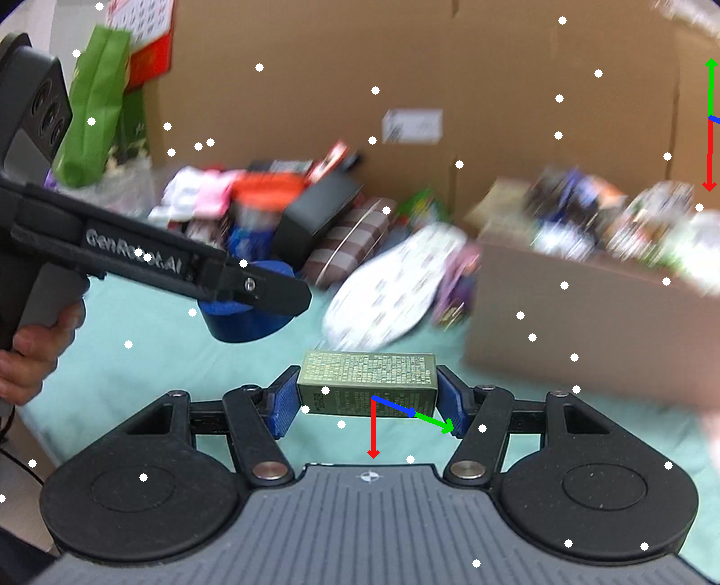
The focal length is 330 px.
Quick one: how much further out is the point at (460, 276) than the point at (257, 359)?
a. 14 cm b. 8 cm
b
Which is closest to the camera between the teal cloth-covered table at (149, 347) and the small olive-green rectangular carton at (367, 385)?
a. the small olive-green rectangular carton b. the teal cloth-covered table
a
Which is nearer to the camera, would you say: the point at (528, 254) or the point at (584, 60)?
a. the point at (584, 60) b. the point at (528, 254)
b
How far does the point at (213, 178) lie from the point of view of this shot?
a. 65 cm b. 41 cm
b
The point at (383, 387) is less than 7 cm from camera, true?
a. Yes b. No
b
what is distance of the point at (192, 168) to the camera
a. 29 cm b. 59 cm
b
